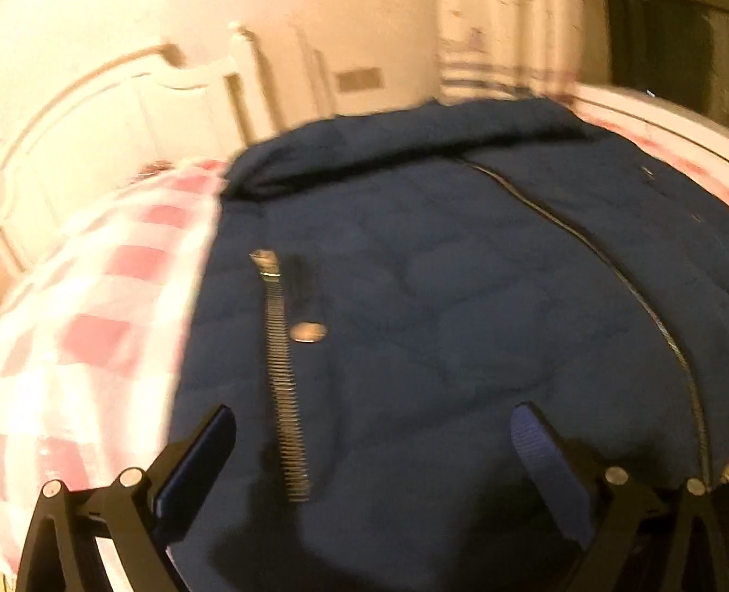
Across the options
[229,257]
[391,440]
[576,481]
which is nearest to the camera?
[576,481]

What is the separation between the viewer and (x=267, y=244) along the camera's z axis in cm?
22.2

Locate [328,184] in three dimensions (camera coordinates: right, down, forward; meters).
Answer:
(-0.032, -0.100, 0.287)

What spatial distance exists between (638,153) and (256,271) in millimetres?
411

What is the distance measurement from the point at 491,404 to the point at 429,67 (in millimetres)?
1272

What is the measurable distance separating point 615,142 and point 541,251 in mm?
298

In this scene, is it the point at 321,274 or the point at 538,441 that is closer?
the point at 538,441

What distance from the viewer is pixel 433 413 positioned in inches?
4.23

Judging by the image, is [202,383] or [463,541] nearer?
[463,541]

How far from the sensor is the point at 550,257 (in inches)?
5.85

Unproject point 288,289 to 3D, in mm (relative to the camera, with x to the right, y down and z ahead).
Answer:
(-42, -4, 180)

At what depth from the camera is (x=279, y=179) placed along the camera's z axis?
0.938 feet

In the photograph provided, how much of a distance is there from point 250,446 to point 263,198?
9.54 inches

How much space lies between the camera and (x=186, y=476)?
0.070 metres

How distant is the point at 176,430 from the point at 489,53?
1.075 metres

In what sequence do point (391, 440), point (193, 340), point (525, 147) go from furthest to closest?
point (525, 147), point (193, 340), point (391, 440)

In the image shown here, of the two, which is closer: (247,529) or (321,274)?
(247,529)

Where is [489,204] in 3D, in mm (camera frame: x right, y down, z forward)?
(80, -60, 201)

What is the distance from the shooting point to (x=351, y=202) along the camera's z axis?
24.3 cm

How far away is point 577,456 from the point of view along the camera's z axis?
0.066 metres

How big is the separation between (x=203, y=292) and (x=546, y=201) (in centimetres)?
23.5

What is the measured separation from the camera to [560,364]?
0.348ft

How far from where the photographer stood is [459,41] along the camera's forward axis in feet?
2.443
